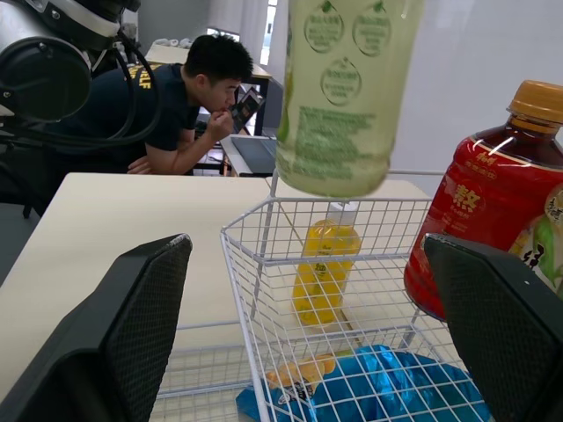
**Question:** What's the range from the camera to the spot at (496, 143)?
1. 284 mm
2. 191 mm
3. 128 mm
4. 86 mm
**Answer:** 2.

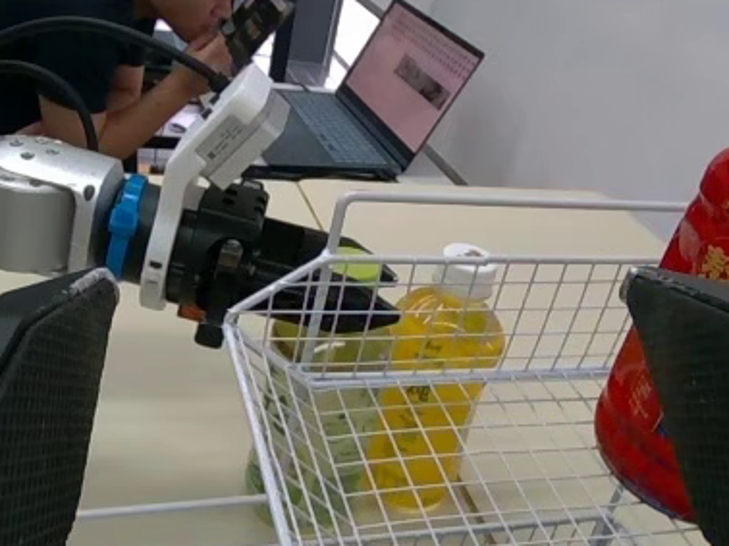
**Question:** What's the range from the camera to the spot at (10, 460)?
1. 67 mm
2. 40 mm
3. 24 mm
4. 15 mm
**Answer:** 1.

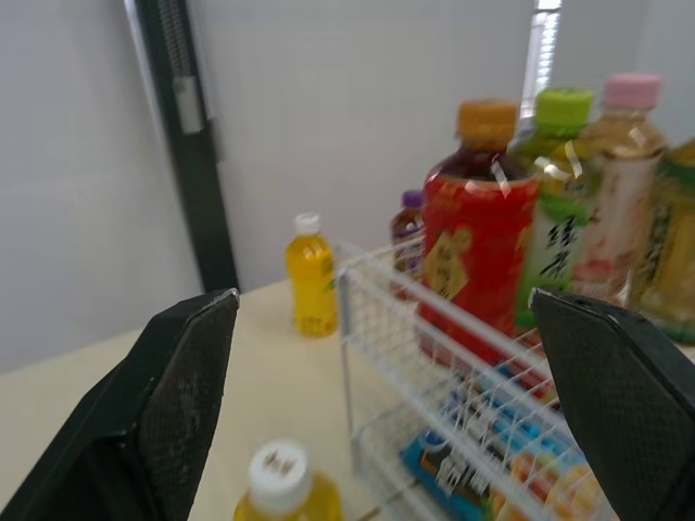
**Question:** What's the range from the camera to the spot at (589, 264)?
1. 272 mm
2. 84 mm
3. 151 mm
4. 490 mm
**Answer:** 1.

